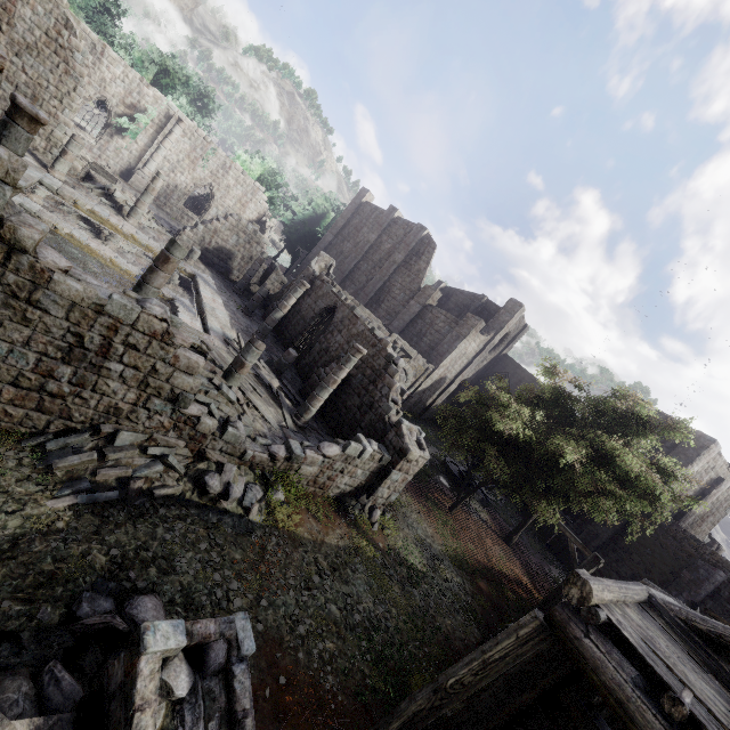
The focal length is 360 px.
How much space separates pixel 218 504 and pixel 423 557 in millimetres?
8801

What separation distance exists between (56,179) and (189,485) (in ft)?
54.9

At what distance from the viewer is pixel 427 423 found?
3400 centimetres

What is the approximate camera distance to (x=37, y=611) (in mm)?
5344

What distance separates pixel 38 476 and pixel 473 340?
28973mm

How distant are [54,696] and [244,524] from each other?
4.98m

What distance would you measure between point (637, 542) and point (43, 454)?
32193mm

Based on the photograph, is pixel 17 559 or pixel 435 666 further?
pixel 435 666

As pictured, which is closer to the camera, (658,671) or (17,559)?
(658,671)

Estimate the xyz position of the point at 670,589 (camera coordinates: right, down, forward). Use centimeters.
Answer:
(1865, 1370, 2231)

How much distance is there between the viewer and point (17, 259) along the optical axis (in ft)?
19.5

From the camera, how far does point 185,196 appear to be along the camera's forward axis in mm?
31125

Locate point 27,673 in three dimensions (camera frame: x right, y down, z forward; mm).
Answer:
(-4076, 3731, 4414)

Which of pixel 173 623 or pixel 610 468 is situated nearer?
pixel 173 623

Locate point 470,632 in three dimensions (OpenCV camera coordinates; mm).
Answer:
(3534, 8960, 12227)

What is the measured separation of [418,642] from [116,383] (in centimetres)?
1006

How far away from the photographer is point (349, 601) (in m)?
9.59

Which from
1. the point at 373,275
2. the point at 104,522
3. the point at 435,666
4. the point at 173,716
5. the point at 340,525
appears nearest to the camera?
the point at 173,716

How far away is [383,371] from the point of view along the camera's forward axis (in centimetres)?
1612

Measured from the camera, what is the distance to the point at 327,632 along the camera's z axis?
8.43 meters

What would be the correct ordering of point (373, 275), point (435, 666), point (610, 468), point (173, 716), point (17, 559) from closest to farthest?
point (173, 716)
point (17, 559)
point (435, 666)
point (610, 468)
point (373, 275)

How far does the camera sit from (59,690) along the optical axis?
4402mm

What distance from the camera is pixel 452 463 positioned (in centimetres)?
2744
